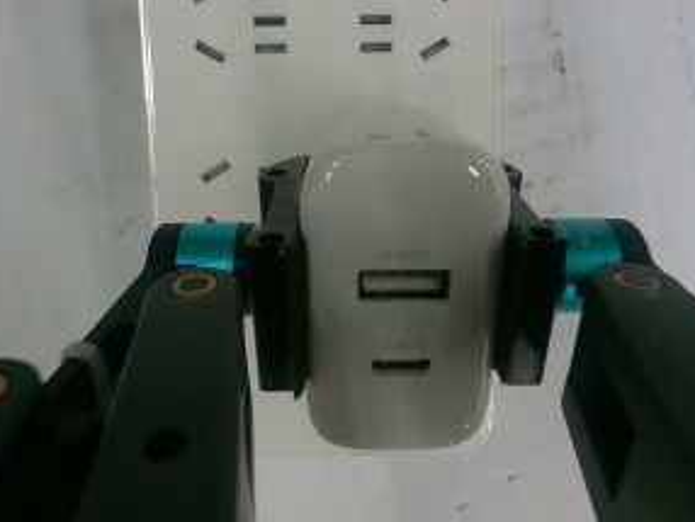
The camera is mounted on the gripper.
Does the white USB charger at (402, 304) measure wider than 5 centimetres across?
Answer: no
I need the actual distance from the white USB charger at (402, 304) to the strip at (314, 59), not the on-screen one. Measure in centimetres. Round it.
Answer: It's about 7 centimetres.
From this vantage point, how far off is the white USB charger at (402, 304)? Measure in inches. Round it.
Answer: The camera is 3 inches from the white USB charger at (402, 304).
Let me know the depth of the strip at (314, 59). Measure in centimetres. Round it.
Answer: It's 13 centimetres away.
